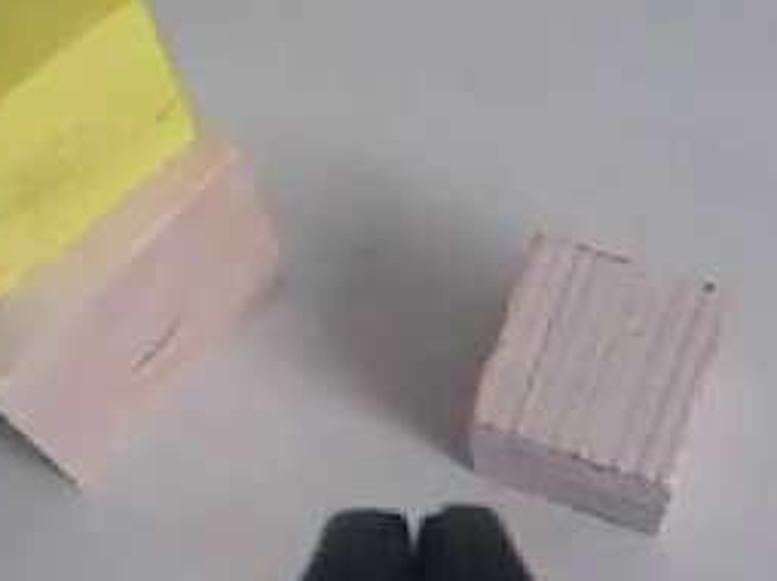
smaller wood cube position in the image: x=601, y=380
